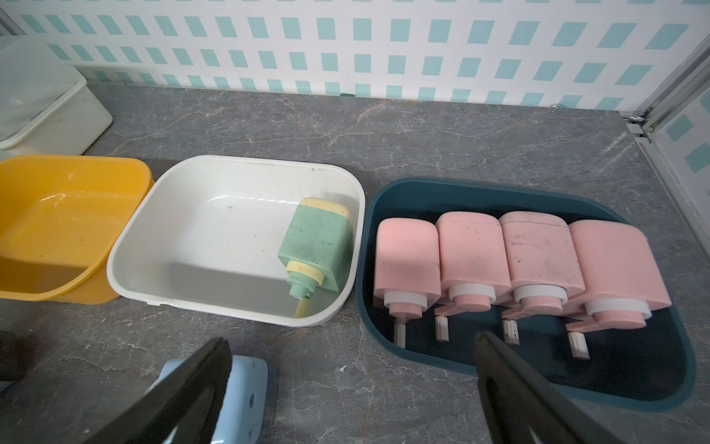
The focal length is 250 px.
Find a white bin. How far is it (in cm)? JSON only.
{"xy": [246, 162], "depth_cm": 30.2}
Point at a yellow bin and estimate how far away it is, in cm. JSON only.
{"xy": [77, 162], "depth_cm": 33.3}
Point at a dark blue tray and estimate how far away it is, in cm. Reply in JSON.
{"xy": [461, 184], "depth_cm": 26.3}
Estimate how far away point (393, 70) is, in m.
0.444
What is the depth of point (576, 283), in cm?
19.0
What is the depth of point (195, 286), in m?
0.290
